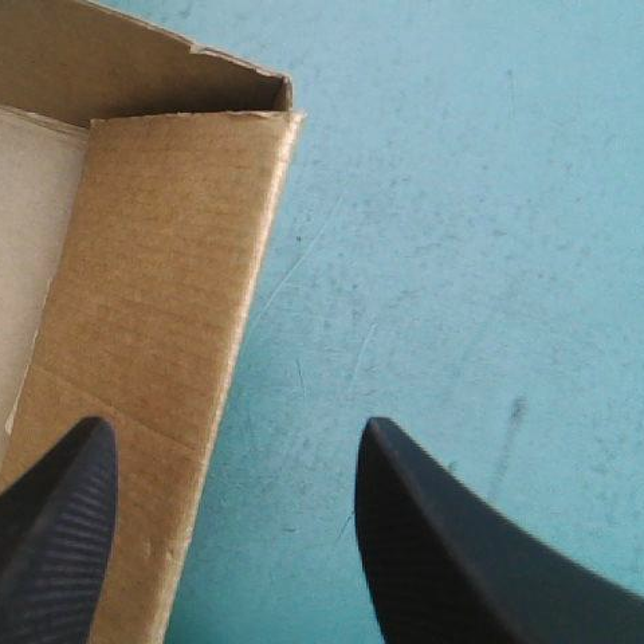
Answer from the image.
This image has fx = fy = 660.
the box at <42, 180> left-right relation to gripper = left
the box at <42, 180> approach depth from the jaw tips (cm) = 16
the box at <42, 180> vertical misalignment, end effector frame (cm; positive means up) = +2
